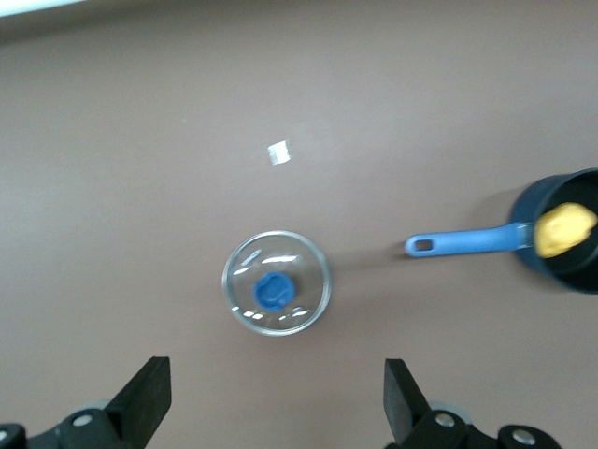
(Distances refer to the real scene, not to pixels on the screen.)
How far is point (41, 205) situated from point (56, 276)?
121 mm

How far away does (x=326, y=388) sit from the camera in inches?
23.64

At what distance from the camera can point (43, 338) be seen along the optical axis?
24.39 inches

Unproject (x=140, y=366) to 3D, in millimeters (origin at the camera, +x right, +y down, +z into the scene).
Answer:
(-276, 235, 615)

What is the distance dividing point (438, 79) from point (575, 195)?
10.53 inches

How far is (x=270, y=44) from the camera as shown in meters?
0.555

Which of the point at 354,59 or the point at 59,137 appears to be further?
the point at 59,137

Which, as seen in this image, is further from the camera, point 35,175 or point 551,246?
point 35,175

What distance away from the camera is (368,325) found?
0.587 meters

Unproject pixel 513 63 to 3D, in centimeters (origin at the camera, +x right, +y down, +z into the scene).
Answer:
(31.7, -24.8, 53.8)

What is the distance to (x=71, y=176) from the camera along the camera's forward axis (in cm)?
59.1

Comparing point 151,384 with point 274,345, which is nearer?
point 151,384

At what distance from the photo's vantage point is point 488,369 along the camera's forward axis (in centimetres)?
58.2

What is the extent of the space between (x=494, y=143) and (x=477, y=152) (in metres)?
0.029

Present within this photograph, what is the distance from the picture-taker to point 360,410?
0.601 metres

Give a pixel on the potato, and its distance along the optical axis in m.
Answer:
(563, 230), 0.503 m

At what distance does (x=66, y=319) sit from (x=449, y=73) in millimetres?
741

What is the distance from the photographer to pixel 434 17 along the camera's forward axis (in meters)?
0.538
